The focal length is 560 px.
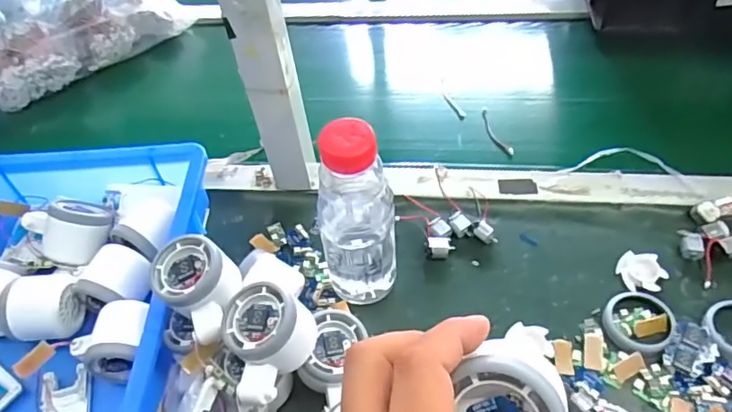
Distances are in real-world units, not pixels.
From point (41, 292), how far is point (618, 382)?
52.0 centimetres

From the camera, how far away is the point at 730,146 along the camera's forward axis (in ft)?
2.64

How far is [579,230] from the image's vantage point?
56.2 centimetres

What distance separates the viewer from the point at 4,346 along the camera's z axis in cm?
52.6

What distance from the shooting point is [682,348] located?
18.40 inches

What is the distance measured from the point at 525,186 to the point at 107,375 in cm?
44.4

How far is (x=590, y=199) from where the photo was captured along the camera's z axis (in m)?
0.58

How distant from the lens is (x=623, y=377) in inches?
18.30

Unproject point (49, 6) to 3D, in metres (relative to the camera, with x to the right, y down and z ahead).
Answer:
(-0.434, -0.273, 0.760)

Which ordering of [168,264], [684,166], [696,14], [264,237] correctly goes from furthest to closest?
1. [684,166]
2. [696,14]
3. [264,237]
4. [168,264]

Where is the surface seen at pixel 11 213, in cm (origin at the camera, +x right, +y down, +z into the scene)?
(-37.1, 0.8, 57.4)

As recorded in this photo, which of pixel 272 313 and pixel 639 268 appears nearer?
pixel 272 313

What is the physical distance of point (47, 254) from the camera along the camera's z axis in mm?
537

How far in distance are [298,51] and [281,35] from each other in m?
0.34

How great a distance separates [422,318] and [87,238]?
0.34 metres

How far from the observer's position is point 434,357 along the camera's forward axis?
0.736 feet

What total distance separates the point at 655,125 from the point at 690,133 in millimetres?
55

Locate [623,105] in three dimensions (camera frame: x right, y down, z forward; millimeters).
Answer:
(358, -139, 782)

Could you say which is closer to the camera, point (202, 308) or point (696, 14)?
point (202, 308)

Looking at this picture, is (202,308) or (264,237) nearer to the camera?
(202,308)

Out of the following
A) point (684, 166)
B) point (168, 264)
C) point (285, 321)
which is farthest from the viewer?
point (684, 166)

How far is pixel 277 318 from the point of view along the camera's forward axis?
1.325ft

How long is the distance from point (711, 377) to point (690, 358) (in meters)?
0.02
